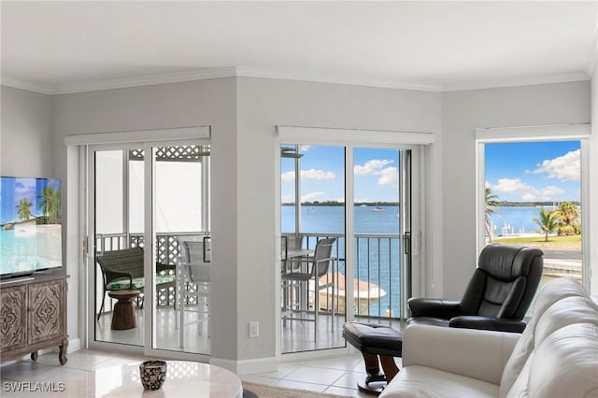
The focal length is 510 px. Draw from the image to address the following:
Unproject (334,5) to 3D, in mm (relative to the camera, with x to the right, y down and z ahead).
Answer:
(205, -1135, 2967)

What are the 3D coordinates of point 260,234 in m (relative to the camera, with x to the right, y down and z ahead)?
(-0.34, 0.30, 4.38)

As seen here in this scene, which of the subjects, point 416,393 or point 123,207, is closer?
point 416,393

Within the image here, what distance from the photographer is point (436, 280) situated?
4.83 metres

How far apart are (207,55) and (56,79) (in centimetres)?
171

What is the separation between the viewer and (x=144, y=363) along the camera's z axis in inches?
103

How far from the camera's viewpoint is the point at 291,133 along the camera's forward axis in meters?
4.43

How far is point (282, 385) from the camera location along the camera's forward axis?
155 inches

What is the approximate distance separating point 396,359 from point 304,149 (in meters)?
2.07

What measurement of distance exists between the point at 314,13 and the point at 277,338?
2708mm

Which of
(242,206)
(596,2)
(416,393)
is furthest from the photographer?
(242,206)

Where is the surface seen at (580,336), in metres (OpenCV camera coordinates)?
(0.94, 0.46, 1.69)

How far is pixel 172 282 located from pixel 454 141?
2.98 m

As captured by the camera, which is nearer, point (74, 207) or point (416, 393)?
point (416, 393)

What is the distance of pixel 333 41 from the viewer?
364 centimetres

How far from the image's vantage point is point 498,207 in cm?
486

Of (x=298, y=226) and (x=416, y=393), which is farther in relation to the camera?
(x=298, y=226)

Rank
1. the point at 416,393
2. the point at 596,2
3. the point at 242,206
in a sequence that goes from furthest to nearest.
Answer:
1. the point at 242,206
2. the point at 596,2
3. the point at 416,393

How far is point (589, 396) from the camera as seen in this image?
50.7 inches

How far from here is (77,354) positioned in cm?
482

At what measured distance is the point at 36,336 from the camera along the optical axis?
4305 mm

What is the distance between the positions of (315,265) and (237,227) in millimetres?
895

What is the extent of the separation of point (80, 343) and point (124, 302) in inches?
23.7
